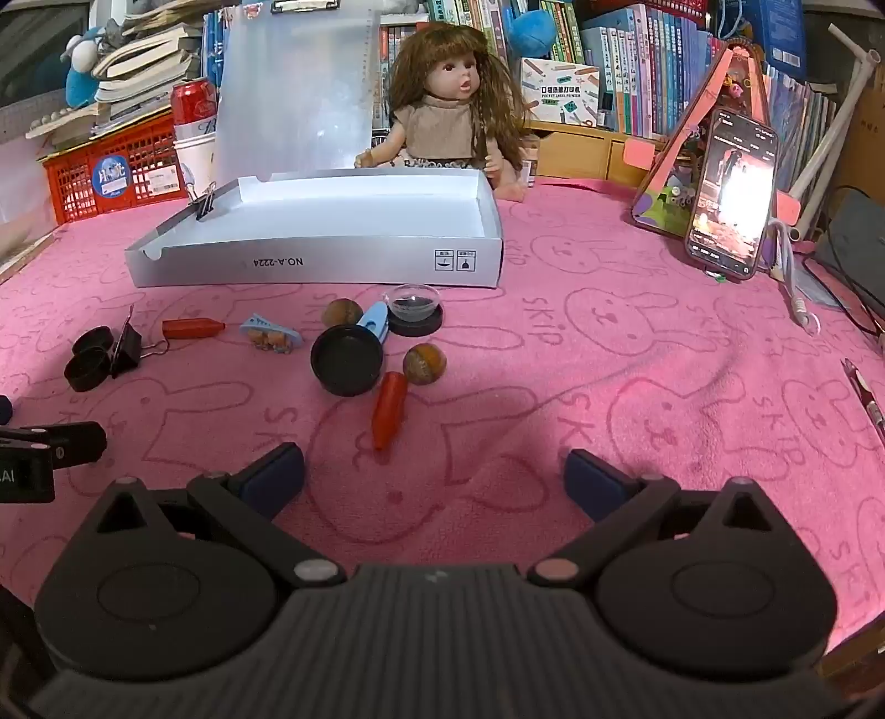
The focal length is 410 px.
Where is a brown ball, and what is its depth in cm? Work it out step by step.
Position in the image: (425, 360)
Edge pixels: (406, 377), (441, 350)
Span in pixels = √((441 − 406)² + (377 − 350)²) = 44 px
Physical span ≈ 2.1 cm
Distance from the camera = focal length × physical span ÷ span in pixels = 410 × 2.1 ÷ 44 = 19.6 cm
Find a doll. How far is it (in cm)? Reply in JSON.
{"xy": [456, 100], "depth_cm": 43.3}
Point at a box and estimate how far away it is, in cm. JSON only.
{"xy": [557, 90], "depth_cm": 48.5}
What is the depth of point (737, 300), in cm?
28.9
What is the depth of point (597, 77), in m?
0.467
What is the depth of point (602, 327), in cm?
24.6
